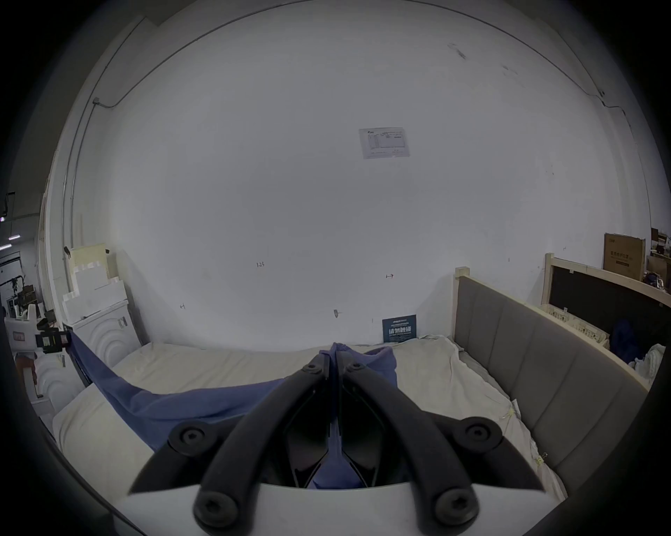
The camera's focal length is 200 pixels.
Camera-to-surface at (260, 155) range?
Around 32.7 inches.
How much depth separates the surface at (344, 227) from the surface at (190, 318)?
Around 5.6 inches.
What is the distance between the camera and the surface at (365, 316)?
Around 37.2 inches.
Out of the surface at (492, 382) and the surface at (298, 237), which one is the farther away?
The surface at (298, 237).
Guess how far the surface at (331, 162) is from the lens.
Around 32.5 inches.
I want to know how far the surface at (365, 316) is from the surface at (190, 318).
Around 42.5 inches.
